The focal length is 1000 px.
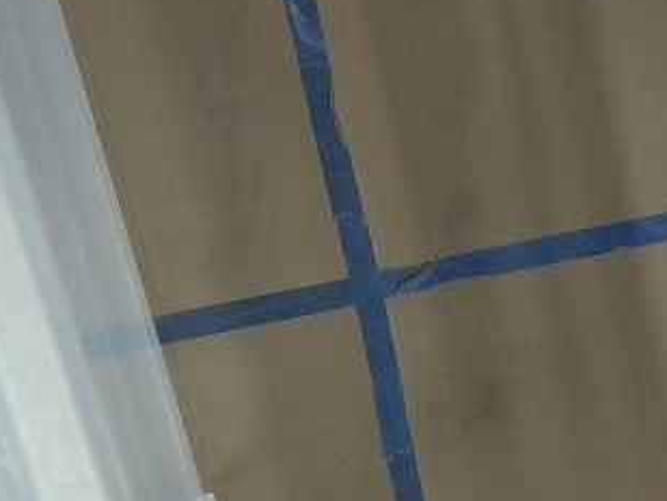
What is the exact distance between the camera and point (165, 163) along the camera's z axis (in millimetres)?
334

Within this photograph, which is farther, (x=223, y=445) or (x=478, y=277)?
(x=223, y=445)

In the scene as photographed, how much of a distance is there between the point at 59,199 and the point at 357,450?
0.433 feet

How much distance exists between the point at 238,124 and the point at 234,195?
0.024m

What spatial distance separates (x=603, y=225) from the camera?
33.2cm

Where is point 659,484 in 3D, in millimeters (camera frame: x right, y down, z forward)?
(117, 85, 358)

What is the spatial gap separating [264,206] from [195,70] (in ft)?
0.162

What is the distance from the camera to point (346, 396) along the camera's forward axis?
1.162 ft

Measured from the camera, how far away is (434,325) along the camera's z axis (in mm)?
345

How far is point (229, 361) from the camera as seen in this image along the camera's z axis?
1.157 feet

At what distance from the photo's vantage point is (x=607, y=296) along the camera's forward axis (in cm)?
33.9

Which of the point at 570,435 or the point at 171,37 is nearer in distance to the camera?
the point at 171,37

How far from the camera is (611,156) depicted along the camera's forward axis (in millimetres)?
325

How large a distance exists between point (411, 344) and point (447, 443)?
1.55 inches

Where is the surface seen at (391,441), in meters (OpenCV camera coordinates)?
(0.021, 0.067, 0.358)

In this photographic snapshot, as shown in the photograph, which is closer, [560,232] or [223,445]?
[560,232]

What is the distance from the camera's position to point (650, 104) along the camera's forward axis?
0.320 m

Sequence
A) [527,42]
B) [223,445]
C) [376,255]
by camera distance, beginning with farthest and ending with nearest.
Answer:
[223,445] > [376,255] > [527,42]

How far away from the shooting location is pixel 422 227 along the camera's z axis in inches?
13.21

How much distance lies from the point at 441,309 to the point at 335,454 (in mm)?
65

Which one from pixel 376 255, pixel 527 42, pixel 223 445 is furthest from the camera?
pixel 223 445

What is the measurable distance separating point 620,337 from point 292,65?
0.478ft

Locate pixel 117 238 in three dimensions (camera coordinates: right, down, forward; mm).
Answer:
(-70, -4, 340)
